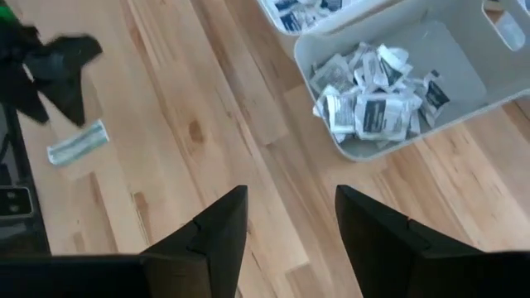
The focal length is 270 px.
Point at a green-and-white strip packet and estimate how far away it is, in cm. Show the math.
Pixel: (77, 143)
Opposite edges: (49, 160), (105, 129)
Apparent size = √((105 − 49)² + (160 − 129)²) = 64 px
Physical size ≈ 9.3 cm
Distance = focal length × physical size / apparent size = 270 × 9.3 / 64 = 39.2 cm
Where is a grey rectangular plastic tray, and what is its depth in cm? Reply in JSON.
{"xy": [464, 95], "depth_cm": 29.8}
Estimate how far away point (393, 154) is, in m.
0.305
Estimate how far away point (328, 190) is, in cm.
31.0
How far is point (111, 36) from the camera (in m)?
0.402
